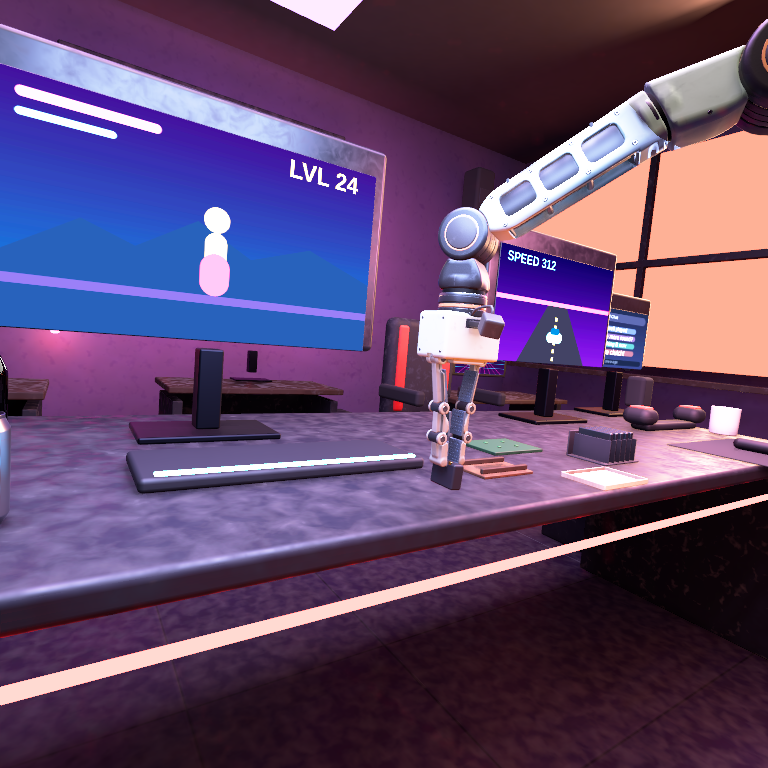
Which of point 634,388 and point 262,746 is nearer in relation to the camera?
point 262,746

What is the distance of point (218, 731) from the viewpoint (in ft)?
3.834

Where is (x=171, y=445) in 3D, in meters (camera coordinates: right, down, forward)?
(-0.404, 0.117, 0.918)

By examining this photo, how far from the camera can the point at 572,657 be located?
157.3 cm

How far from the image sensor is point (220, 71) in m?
3.473

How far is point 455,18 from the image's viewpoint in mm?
3001

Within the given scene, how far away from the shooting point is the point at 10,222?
0.818 meters

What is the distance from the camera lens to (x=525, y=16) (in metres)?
2.930

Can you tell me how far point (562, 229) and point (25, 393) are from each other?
426.6cm

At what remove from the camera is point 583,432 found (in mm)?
1122

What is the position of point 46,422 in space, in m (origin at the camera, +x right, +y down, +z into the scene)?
(-0.715, 0.082, 1.023)

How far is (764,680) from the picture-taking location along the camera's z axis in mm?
1538

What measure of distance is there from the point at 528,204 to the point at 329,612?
531 millimetres

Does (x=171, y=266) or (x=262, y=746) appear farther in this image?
(x=262, y=746)

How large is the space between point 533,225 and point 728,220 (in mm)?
3623

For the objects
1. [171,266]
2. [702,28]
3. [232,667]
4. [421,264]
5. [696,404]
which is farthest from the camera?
[421,264]

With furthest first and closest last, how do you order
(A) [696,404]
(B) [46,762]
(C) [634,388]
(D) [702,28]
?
(A) [696,404], (D) [702,28], (C) [634,388], (B) [46,762]

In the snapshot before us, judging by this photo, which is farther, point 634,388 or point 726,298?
point 726,298

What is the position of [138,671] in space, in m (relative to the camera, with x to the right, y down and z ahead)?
(-0.684, 0.801, 1.346)

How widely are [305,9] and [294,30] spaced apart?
27.1cm

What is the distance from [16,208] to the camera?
0.820 m

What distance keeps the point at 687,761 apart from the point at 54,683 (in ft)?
4.811

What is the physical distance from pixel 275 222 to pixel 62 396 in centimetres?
287.6
